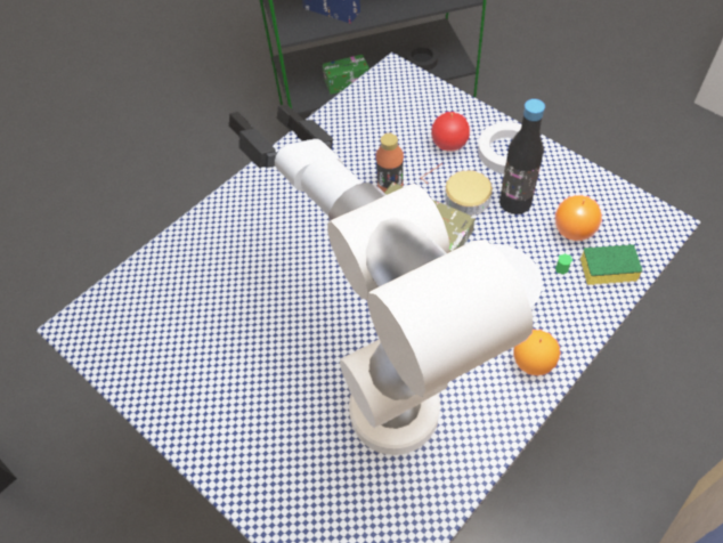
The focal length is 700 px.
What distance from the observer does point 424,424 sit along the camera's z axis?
3.280ft

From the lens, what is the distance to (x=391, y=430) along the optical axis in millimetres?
998

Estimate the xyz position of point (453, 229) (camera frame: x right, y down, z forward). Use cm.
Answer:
(15.8, -7.1, 119.2)

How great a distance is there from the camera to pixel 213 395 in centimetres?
108.4

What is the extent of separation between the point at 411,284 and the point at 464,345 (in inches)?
2.69

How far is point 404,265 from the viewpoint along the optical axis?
26.25 inches

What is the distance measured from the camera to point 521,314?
1.933 feet

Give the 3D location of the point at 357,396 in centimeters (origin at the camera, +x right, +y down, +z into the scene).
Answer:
(-0.5, 16.9, 93.7)

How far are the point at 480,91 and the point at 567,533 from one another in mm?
1645

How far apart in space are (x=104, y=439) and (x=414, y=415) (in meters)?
1.27

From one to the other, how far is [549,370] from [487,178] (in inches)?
15.42

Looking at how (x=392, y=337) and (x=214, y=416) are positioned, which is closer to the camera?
(x=392, y=337)

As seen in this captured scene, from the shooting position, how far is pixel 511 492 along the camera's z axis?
5.927 ft

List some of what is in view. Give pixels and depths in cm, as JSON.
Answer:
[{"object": "sponge", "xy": [610, 265], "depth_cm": 113.9}, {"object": "can", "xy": [468, 192], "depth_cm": 124.1}, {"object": "bottle", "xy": [389, 162], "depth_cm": 122.6}]

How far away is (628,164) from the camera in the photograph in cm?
242.3

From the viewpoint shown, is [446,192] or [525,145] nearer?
[525,145]

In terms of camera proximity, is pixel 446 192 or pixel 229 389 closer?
pixel 229 389

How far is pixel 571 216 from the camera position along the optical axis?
116.1 cm
